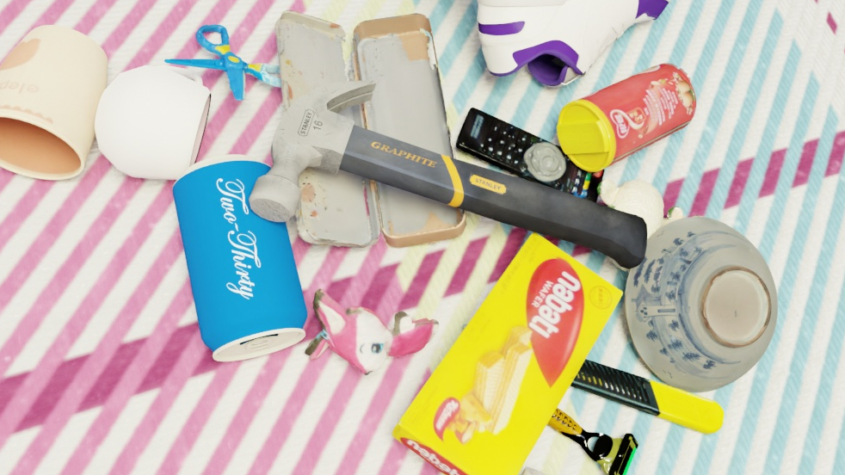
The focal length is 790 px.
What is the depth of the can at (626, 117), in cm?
72.9
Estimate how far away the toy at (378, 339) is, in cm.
61.2
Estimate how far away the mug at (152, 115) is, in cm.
64.4
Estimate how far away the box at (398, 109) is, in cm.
68.6
